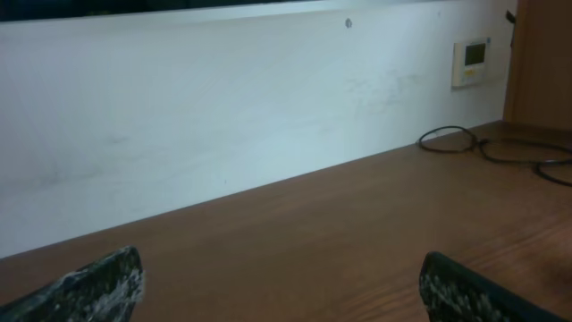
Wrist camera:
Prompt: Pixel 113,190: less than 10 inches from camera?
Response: Nope.

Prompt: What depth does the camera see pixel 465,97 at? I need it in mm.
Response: 861

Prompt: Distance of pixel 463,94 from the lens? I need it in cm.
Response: 85.6

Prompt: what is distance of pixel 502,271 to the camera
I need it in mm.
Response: 356

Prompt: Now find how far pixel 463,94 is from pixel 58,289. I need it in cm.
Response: 100.6

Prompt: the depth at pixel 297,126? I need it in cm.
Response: 67.9

